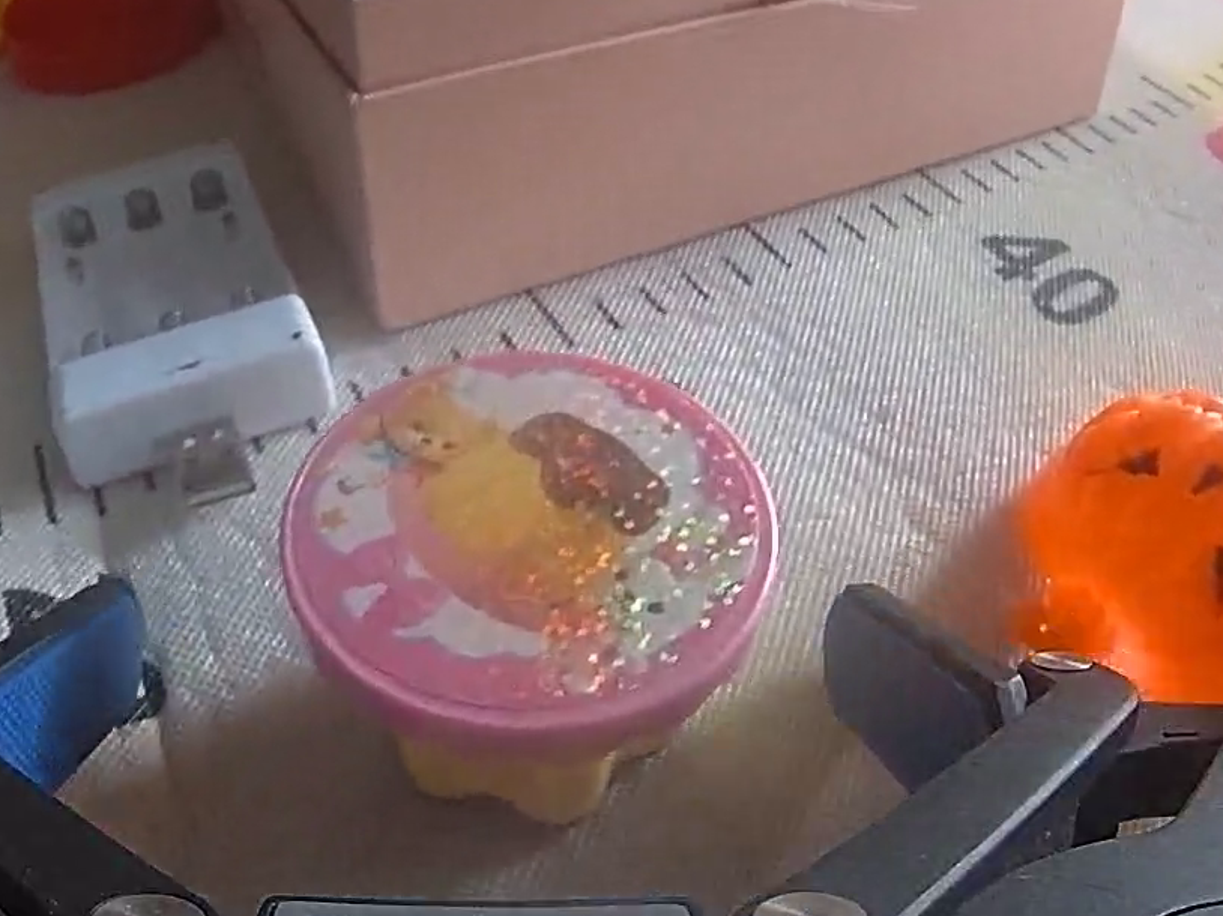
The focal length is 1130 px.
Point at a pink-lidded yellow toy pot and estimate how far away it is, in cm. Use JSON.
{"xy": [528, 553], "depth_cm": 11.8}
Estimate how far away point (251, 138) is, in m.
0.268
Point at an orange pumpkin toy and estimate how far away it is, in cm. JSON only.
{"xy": [1174, 542], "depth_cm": 13.8}
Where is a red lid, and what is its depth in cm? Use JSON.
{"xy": [107, 24], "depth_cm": 29.9}
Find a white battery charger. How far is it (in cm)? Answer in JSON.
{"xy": [167, 310], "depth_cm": 20.2}
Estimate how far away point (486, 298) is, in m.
0.214
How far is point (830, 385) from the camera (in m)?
0.195
